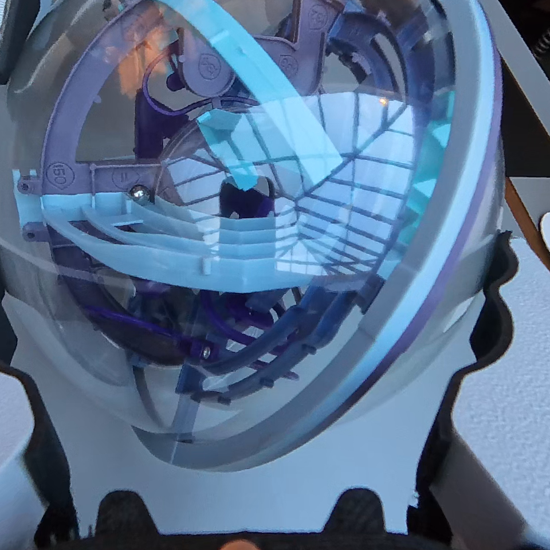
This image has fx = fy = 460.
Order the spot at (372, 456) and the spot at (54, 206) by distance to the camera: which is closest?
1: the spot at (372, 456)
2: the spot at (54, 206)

2: the spot at (54, 206)

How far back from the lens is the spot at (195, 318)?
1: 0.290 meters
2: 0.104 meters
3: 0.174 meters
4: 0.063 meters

2: 0.104 meters

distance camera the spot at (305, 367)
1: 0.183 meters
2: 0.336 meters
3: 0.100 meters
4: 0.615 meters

3: 0.100 meters

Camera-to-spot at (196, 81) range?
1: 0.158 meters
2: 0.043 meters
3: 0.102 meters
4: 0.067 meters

3: 0.102 meters

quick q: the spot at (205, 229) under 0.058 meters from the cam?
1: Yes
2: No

2: No

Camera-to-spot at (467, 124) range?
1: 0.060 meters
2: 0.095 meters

2: 0.095 meters

